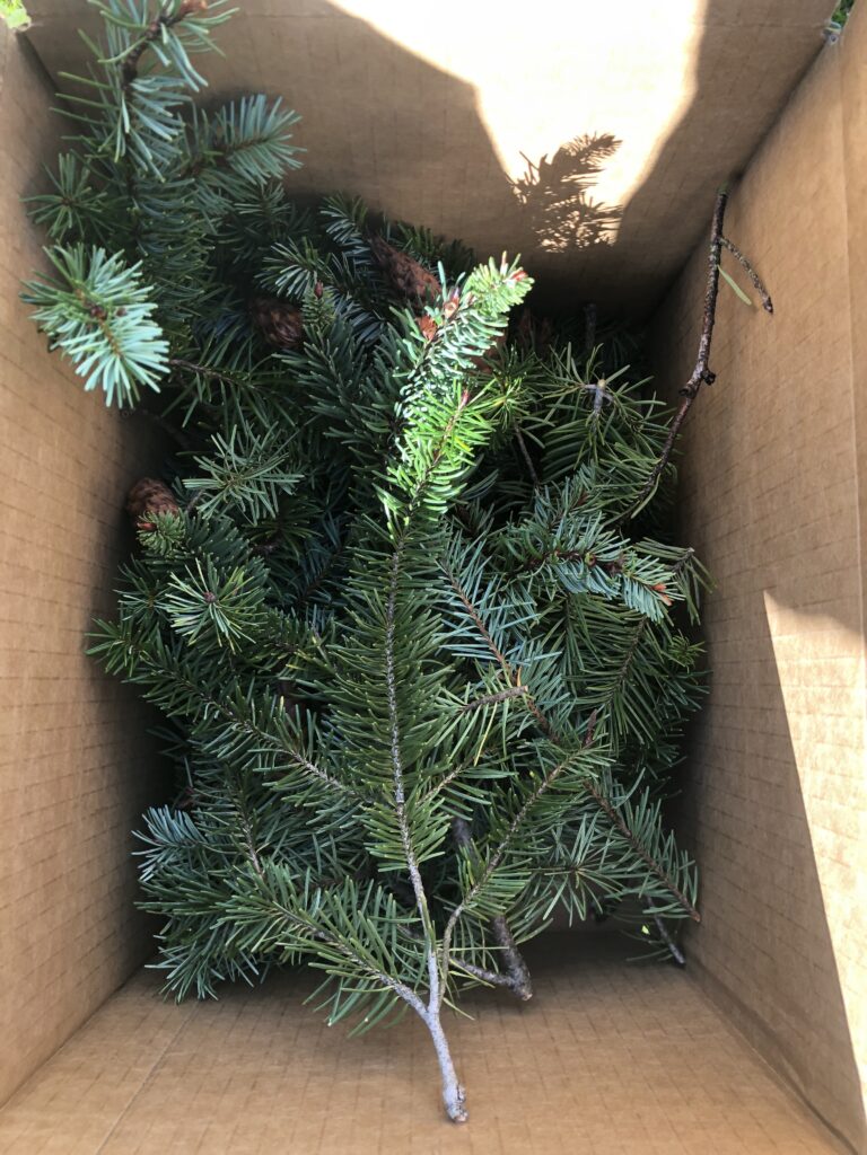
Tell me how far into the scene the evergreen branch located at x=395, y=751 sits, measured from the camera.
77.3 centimetres
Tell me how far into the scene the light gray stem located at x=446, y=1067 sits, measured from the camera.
76.2 centimetres
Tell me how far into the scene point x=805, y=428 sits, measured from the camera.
81.3 centimetres
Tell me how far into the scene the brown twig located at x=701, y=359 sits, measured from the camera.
91.5 centimetres
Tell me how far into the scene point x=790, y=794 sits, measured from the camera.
81.8 centimetres
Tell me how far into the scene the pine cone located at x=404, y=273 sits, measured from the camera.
88.8 centimetres
